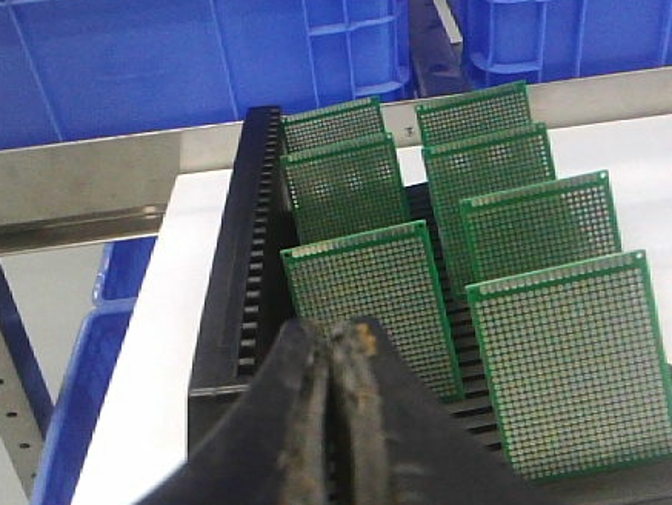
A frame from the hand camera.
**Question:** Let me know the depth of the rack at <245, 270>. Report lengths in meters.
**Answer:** 0.290 meters

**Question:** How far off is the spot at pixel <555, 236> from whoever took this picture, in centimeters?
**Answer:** 31.3 centimeters

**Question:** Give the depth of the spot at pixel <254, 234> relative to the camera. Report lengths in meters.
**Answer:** 0.314 meters

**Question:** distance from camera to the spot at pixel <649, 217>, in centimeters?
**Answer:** 46.4 centimeters

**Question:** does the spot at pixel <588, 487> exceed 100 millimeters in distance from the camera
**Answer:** yes

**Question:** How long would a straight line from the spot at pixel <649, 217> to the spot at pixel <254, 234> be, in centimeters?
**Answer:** 27.0 centimeters

